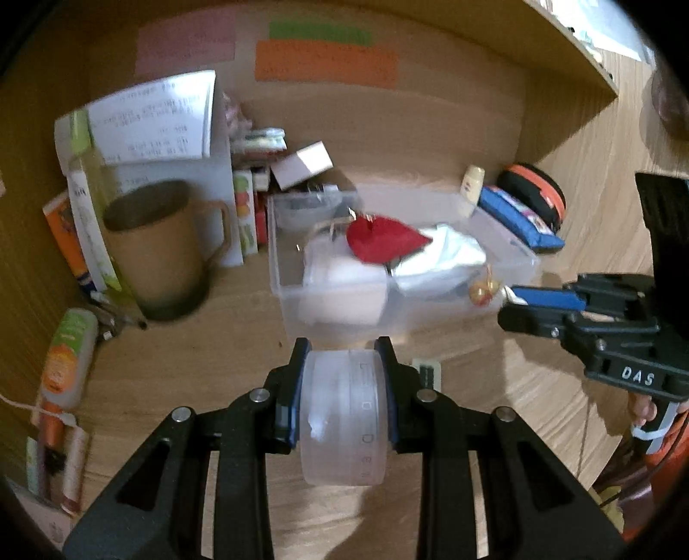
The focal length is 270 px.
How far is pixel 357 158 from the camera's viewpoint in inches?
15.31

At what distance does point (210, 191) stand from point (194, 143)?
7.8 centimetres

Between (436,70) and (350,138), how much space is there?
0.643 feet

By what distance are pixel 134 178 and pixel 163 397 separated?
0.704 feet

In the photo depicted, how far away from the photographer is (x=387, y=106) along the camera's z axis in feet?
1.130

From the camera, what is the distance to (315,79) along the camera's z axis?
0.292 meters

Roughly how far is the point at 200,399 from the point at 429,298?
0.667ft

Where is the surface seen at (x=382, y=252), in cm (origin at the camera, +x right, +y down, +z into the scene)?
(3.2, -2.3, 22.8)

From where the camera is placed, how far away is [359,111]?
340 mm

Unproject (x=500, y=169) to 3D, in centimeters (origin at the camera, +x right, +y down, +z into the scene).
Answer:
(33.8, -23.9, 47.0)

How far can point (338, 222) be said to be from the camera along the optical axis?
26.3 centimetres

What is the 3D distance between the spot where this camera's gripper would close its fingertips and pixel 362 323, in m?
0.083

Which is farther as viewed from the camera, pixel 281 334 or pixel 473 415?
pixel 281 334

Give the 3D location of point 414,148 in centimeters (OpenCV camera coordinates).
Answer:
(11.8, -22.3, 40.2)

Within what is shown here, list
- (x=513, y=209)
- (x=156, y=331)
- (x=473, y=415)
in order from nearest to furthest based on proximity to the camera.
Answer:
(x=473, y=415) < (x=156, y=331) < (x=513, y=209)

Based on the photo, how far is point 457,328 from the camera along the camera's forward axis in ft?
0.818

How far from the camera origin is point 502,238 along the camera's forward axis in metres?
0.270

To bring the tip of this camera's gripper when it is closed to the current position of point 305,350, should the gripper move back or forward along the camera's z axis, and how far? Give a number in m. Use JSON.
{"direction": "back", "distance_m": 0.023}

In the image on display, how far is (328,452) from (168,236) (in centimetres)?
19.2

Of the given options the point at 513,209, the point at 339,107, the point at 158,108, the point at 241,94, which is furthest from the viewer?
the point at 513,209

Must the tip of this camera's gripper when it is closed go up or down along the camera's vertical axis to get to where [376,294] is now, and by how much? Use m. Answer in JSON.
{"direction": "up", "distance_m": 0.024}

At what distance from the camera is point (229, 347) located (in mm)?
210

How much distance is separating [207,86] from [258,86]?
184 mm

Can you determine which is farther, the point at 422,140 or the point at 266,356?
the point at 422,140

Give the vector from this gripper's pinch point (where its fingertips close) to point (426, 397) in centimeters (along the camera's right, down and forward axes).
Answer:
(2.6, 0.3, -5.4)

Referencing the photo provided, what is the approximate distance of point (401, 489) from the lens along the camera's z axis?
0.132 meters
